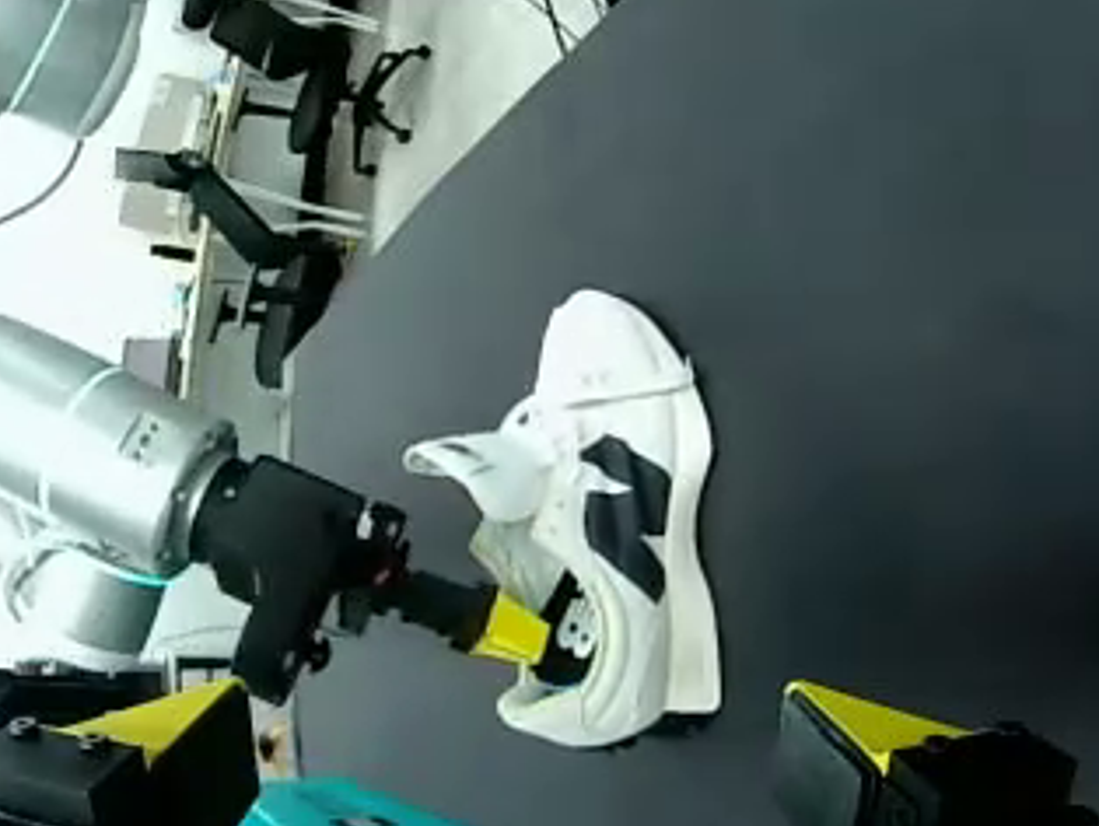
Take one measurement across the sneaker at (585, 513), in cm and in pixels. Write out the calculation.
Actual size: about 21.1 cm
Edges: (536, 384), (662, 715)
Size in the image = sqrt((662 - 536)^2 + (715 - 384)^2) = 354 px
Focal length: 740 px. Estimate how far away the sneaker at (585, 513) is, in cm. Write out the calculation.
Depth = focal length * actual size / size in the image = 740 * 21.1 / 354 = 44.1 cm
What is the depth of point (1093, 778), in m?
0.215
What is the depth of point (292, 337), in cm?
259.0
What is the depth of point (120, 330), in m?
3.170
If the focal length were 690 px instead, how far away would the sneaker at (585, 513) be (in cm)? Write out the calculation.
Depth = focal length * actual size / size in the image = 690 * 21.1 / 354 = 41.1 cm
